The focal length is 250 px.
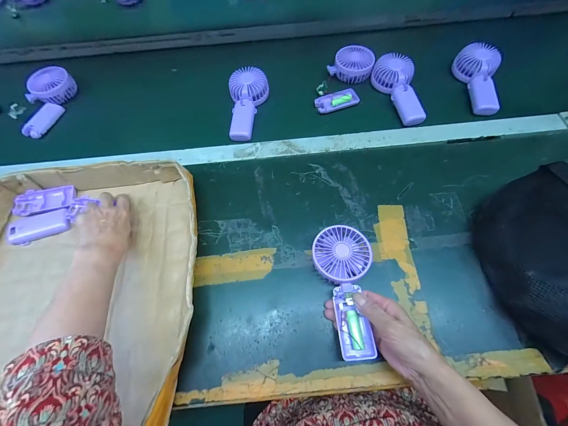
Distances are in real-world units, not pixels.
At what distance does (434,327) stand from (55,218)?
2.155 feet

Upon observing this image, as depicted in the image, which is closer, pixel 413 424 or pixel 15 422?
pixel 15 422

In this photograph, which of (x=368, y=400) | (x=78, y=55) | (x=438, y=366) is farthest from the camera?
(x=78, y=55)

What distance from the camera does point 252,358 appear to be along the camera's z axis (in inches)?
13.87

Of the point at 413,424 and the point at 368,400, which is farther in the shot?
the point at 368,400

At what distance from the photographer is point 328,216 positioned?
445mm

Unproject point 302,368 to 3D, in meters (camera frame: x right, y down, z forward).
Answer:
(0.026, 0.217, 0.346)

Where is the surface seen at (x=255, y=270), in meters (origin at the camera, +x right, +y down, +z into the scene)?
(-0.047, 0.094, 0.407)

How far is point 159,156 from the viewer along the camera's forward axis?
518 mm

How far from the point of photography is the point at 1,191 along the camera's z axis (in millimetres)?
452

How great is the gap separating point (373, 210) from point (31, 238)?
0.61 m

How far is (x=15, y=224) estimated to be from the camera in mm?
439

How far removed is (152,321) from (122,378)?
7.9cm

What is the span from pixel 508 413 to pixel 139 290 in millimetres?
1019

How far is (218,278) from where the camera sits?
40.5 cm

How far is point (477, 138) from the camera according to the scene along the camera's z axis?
51.6 centimetres

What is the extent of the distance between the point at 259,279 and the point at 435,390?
25.9cm

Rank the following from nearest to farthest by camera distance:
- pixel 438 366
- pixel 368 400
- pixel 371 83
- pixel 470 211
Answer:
pixel 438 366 → pixel 368 400 → pixel 470 211 → pixel 371 83

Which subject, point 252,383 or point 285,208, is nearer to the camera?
point 252,383

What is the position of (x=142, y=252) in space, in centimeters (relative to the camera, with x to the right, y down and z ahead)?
(-24.0, 6.7, 42.1)

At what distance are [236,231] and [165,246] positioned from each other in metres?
0.12

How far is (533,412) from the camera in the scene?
25.88 inches

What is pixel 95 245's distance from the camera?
339 mm
